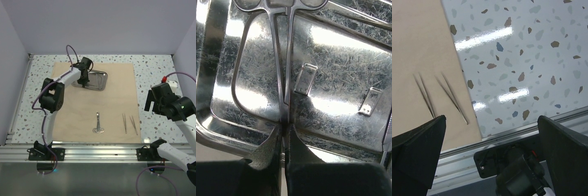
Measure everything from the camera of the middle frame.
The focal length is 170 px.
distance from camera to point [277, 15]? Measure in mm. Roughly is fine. about 119 millimetres
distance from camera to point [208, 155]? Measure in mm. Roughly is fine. about 157 millimetres
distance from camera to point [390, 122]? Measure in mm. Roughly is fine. about 146 millimetres
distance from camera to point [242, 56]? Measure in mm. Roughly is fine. about 129 millimetres
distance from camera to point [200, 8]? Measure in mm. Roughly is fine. about 118 millimetres
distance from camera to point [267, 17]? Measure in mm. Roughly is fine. about 120 millimetres
